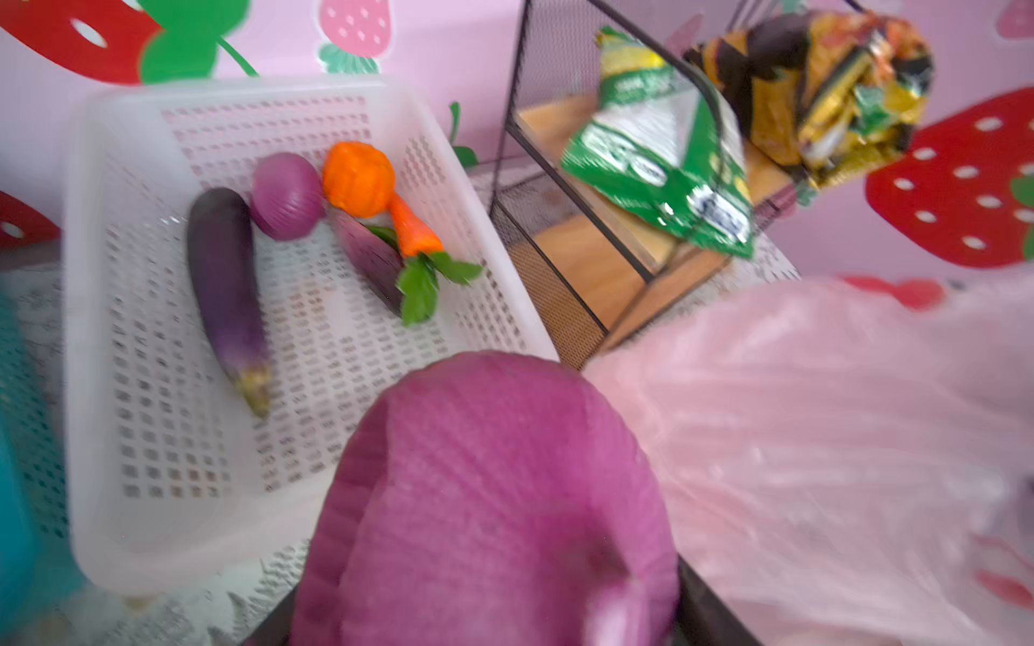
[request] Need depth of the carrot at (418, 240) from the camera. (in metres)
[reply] 0.316 metres from the camera.
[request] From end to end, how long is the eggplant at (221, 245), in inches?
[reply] Looks like 7.0 inches.
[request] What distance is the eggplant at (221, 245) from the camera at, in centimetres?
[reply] Close to 30.3 centimetres.
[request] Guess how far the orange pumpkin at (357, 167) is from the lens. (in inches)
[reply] The orange pumpkin at (357, 167) sits about 13.3 inches away.
